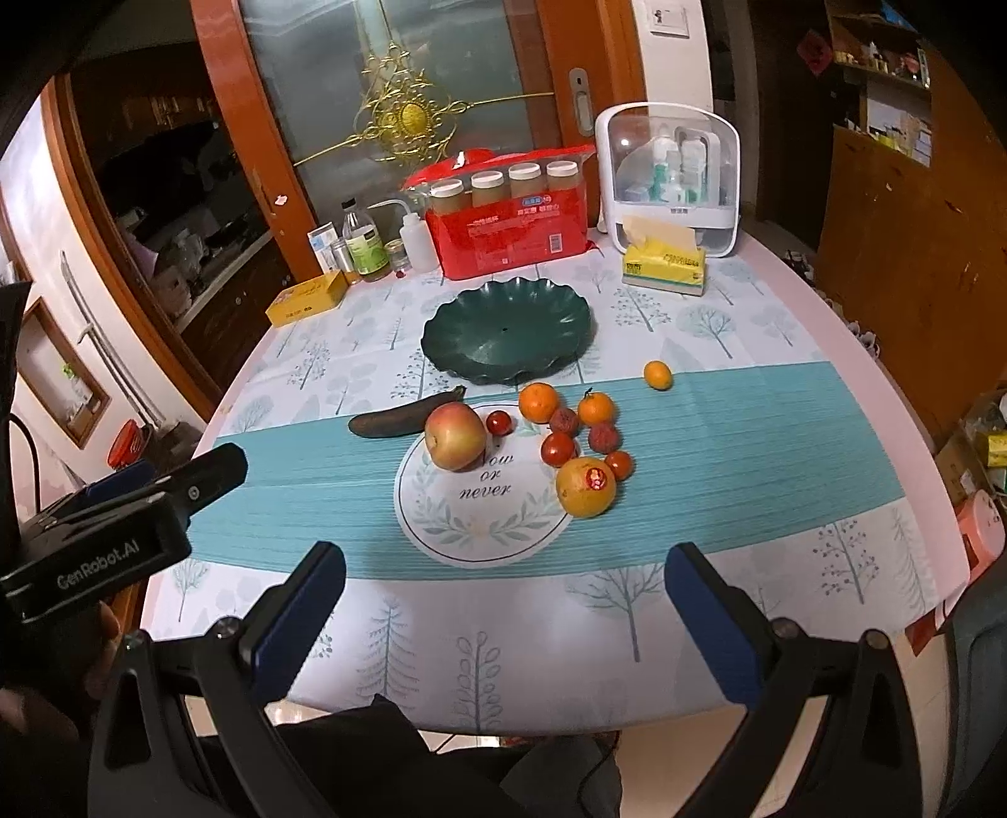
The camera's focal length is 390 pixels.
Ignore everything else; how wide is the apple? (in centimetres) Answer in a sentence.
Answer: I'd estimate 6 centimeters.
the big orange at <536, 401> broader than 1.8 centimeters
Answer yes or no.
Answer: yes
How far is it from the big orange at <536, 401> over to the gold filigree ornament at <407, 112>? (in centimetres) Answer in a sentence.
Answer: They're about 70 centimeters apart.
